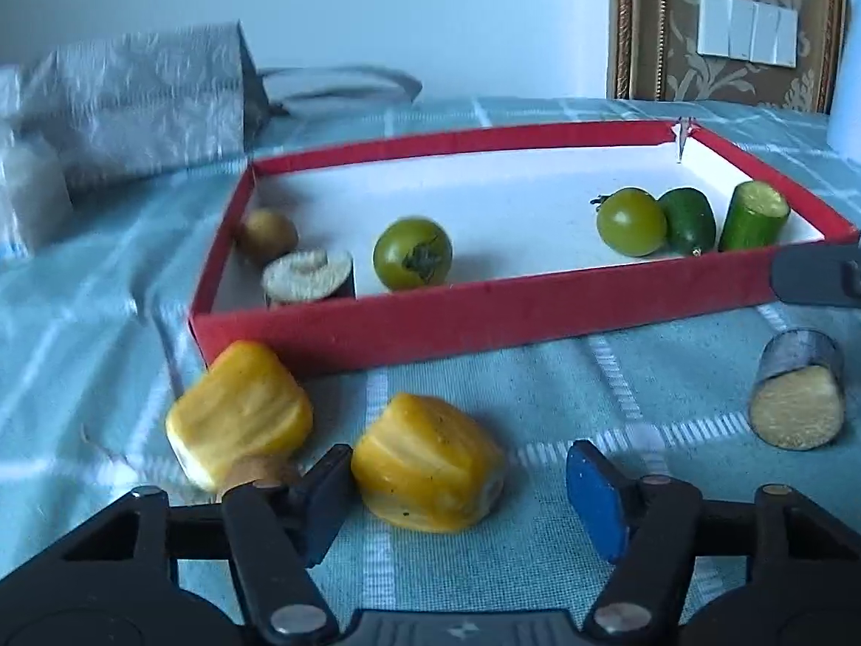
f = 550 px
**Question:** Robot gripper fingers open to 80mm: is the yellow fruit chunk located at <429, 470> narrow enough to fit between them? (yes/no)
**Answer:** yes

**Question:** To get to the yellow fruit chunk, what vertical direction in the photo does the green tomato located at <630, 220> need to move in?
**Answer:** down

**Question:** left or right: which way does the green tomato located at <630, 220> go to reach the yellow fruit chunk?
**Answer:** left

